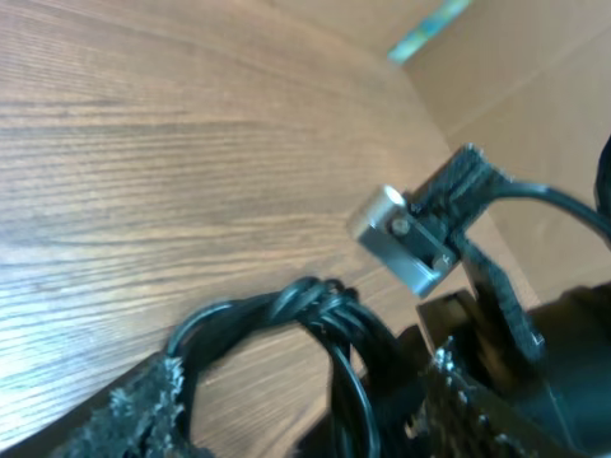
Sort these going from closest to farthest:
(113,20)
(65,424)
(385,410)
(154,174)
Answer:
(65,424)
(385,410)
(154,174)
(113,20)

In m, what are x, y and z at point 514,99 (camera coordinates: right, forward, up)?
(0.436, 0.855, 0.269)

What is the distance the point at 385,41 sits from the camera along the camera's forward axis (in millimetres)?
902

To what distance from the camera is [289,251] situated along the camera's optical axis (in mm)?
395

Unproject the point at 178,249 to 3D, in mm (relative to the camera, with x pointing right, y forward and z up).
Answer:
(-95, 311, -16)

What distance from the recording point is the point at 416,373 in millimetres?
153

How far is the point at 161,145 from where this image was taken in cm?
35.0

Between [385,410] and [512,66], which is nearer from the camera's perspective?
[385,410]

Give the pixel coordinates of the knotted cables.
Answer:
(325,303)

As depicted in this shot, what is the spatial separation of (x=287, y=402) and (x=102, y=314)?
0.483ft

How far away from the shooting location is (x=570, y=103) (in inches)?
31.32

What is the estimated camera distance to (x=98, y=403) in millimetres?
68

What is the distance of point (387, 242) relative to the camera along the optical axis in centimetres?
14.7

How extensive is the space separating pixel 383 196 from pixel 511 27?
2.964ft

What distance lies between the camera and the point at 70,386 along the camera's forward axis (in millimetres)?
222

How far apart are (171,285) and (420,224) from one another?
20.5 centimetres

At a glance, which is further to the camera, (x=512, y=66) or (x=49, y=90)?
(x=512, y=66)

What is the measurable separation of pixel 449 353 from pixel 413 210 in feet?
0.195
